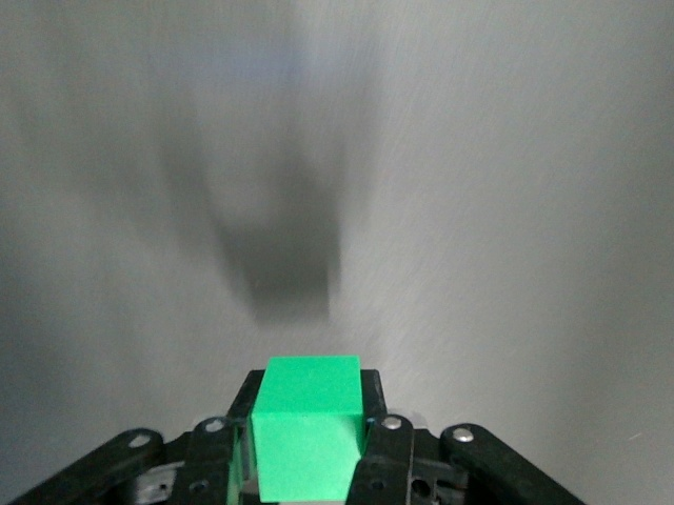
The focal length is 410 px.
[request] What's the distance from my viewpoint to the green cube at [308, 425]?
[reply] 12.2 cm
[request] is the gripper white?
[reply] no, it's black
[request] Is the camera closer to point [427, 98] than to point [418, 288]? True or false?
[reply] True
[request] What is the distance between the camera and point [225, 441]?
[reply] 11.1 cm
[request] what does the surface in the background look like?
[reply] it's a plain, slightly shiny grey surface with a brushed look.
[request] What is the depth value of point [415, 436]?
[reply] 12.0 cm
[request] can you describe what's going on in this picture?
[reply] a black gripper is holding a bright green block between its fingers. behind it is a plain grey surface with a blurry dark shadow or reflection on it. nothing else is lying around.
